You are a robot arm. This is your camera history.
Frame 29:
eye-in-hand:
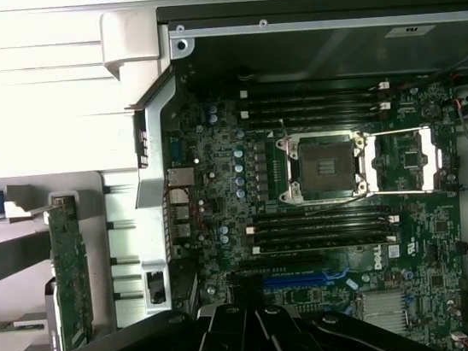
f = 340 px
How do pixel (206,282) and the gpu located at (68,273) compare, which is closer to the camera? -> the gpu located at (68,273)
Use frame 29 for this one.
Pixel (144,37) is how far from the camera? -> 200 mm
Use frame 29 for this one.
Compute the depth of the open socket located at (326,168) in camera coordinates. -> 353 mm
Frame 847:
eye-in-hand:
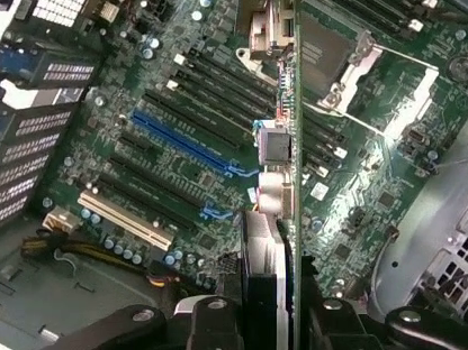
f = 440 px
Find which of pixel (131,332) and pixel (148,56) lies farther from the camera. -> pixel (148,56)
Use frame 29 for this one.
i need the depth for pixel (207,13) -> 201 mm
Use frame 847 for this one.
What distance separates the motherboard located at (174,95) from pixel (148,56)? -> 37 mm
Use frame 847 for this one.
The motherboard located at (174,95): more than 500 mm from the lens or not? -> no
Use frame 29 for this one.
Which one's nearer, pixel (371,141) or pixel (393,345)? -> pixel (393,345)
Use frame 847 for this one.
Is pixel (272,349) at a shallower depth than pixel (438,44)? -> yes
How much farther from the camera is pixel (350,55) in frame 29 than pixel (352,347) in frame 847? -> 203 mm
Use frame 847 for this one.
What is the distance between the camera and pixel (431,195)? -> 384 mm
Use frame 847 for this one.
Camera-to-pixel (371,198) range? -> 377 mm
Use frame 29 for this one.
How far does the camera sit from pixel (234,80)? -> 336 mm
